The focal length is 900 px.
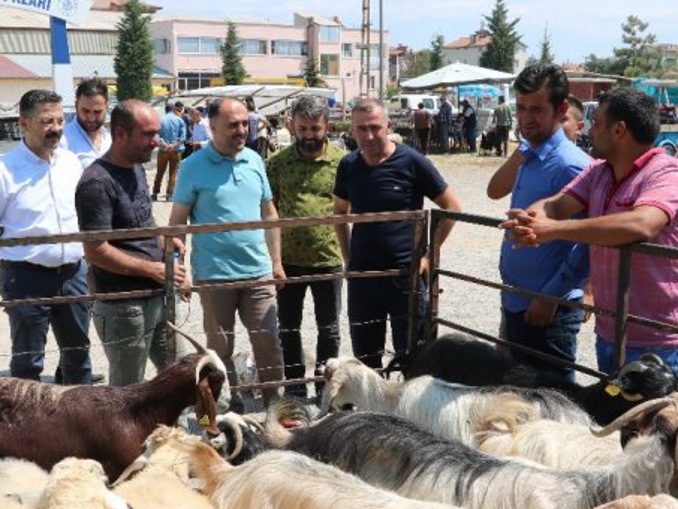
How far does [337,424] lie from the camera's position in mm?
3657

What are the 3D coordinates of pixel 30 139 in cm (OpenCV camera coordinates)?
(-182, -68, 520)

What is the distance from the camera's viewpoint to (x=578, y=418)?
3.94 metres

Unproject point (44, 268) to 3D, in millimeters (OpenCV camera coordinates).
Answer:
(-1688, 81, 5042)

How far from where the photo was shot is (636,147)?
404cm

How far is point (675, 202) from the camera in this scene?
12.8 feet

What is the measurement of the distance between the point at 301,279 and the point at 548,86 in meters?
1.64

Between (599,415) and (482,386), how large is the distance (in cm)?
53

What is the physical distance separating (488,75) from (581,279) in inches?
1002

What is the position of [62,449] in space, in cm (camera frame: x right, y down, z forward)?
(-115, 81, 365)

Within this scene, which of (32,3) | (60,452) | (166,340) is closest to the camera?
(60,452)

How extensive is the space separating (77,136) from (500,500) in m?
5.29

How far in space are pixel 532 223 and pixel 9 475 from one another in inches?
91.8

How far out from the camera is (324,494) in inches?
120

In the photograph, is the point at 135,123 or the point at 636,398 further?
the point at 135,123

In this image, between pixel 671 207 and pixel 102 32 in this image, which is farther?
pixel 102 32

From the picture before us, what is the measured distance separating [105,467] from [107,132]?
571cm

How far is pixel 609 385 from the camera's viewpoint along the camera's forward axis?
3.77 meters

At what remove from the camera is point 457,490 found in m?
3.18

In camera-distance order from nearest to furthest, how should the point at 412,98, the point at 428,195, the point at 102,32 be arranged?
the point at 428,195, the point at 412,98, the point at 102,32

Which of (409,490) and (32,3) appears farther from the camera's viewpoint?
(32,3)

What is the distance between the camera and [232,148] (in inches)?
206

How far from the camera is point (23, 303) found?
424cm
